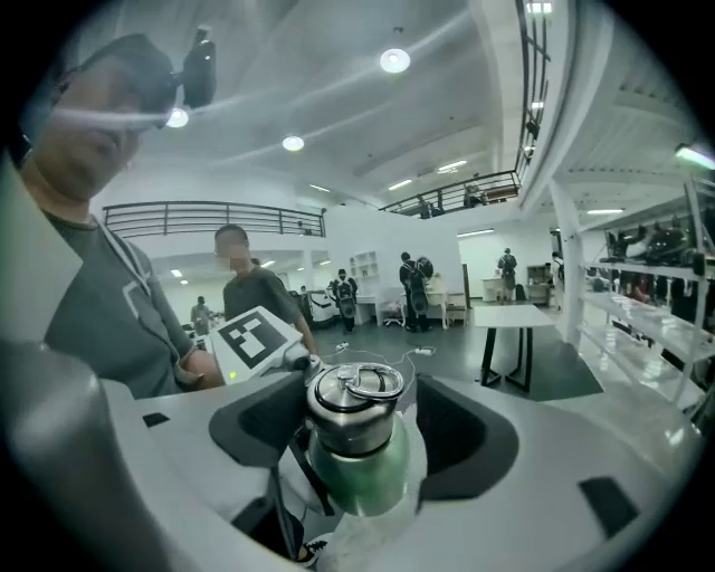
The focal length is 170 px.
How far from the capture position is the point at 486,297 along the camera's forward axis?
4.637 metres

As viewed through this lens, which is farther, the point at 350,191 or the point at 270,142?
the point at 350,191

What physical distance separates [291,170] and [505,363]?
24.501ft

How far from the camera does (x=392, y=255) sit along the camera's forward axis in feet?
13.532

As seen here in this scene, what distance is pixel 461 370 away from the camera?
1846mm

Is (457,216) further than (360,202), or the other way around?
(360,202)

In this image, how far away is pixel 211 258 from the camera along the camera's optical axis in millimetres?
3410

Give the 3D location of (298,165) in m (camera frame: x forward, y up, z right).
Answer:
(4.896, 4.346, -2.020)

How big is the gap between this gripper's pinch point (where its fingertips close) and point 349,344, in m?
3.355

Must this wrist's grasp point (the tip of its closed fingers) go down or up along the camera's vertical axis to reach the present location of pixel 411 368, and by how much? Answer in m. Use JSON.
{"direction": "down", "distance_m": 1.011}

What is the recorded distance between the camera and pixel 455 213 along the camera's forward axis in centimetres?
421.4

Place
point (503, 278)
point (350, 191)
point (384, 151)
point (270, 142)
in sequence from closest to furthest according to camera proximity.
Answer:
point (270, 142) → point (503, 278) → point (384, 151) → point (350, 191)

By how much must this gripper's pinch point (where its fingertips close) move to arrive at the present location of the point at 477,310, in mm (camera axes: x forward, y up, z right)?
(1576, -164, 1382)

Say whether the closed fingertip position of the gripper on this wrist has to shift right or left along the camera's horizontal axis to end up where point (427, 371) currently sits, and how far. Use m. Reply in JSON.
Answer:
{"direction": "right", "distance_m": 0.929}

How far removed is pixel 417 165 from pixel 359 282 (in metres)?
5.698

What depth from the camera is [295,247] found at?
489.3cm

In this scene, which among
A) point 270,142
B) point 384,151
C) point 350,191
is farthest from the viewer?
point 350,191

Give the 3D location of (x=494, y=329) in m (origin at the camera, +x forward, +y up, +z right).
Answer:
(1.337, -0.364, 1.315)

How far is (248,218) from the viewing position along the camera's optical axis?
3913 millimetres

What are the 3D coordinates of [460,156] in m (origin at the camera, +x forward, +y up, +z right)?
(5.147, 5.467, 4.222)

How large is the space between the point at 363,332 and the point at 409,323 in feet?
3.531

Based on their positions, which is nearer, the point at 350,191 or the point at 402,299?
the point at 402,299

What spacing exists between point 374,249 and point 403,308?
1722mm

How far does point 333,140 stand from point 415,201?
3.306 m

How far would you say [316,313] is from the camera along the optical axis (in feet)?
14.513

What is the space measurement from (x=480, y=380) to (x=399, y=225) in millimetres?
3629

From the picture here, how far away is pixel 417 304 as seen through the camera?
3363 mm
